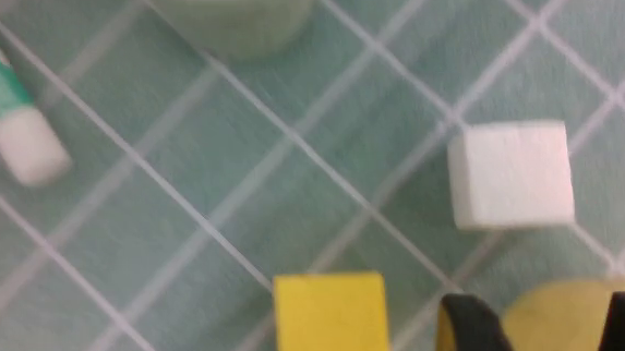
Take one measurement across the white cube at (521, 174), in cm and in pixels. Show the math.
True size ≈ 4.5 cm
Endpoints: (449, 179), (569, 171)
Size in pixels = sqrt((569 - 449)^2 + (179 - 171)^2) = 120 px
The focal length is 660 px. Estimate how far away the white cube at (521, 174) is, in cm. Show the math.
Distance from the camera = focal length * true size / size in pixels = 660 * 4.5 / 120 = 24.8 cm
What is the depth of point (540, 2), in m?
0.293
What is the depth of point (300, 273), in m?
0.275
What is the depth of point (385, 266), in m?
0.274
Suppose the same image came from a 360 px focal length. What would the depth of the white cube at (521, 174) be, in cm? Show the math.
Distance from the camera = focal length * true size / size in pixels = 360 * 4.5 / 120 = 13.5 cm
